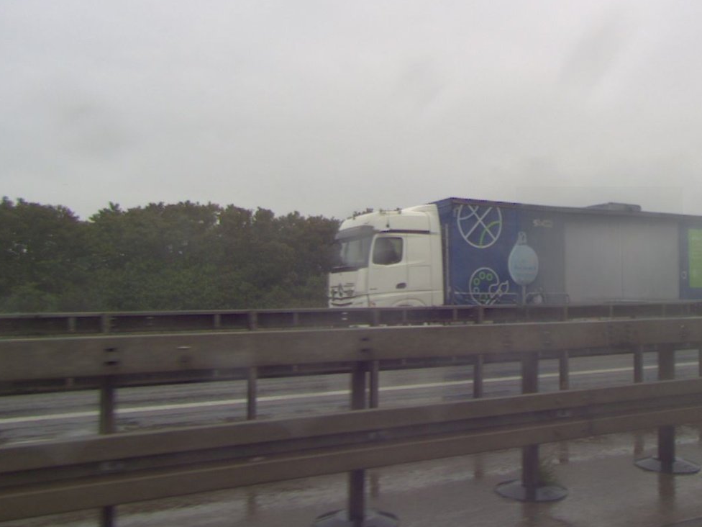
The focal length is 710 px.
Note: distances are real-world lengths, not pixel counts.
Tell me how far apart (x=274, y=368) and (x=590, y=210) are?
66.8ft

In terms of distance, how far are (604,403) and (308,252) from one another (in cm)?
2545

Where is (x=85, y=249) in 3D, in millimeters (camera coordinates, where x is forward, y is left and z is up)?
(26793, 9398, 499)

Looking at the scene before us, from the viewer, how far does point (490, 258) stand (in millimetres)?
20812

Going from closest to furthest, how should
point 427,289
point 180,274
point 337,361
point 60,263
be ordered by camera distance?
point 337,361, point 427,289, point 60,263, point 180,274

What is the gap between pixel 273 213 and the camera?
30293mm

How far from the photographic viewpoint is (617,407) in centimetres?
456

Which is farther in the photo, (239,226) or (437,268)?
(239,226)

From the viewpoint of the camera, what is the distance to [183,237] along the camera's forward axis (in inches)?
1143

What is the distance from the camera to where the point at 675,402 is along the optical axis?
4.81 m

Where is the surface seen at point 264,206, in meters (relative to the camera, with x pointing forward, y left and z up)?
(30.35, 3.54, 2.32)

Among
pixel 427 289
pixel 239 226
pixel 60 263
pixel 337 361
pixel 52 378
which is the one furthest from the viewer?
pixel 239 226

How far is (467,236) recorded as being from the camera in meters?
20.4

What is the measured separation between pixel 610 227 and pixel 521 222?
3.80 metres

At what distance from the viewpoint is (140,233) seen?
88.9ft

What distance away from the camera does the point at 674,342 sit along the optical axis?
5.00 m

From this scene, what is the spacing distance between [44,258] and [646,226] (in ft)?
67.8

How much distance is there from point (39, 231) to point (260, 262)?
25.1ft

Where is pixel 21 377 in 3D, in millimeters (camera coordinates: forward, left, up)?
(3378, 1463, -491)

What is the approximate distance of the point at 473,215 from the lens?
810 inches

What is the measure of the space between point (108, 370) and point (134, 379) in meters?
0.13

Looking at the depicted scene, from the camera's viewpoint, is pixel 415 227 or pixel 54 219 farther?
pixel 54 219

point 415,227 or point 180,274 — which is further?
point 180,274
